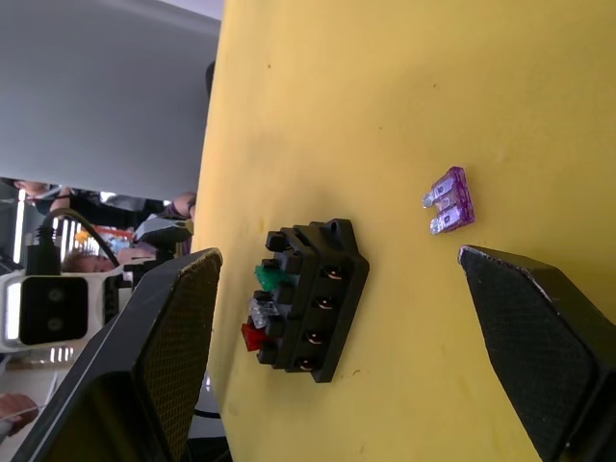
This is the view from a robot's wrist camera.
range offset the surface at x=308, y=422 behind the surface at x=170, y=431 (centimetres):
12
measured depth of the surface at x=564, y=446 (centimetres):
6
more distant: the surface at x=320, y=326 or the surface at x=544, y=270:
surface at x=320, y=326
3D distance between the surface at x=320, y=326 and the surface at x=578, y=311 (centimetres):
12
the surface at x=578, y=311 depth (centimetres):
6
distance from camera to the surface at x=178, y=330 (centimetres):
7
